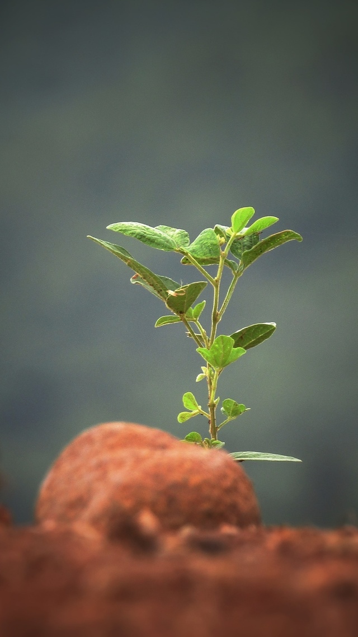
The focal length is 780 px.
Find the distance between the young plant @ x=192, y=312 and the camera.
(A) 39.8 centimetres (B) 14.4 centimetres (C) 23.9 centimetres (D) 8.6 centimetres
(A)
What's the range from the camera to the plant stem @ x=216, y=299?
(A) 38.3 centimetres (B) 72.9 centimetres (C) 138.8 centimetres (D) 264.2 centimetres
(A)
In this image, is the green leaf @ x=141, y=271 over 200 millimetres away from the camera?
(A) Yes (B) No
(A)
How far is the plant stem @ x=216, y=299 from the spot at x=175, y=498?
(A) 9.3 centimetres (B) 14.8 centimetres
(B)
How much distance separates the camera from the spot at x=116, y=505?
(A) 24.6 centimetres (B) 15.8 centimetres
(A)
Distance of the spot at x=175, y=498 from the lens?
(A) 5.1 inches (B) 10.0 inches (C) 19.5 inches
(B)
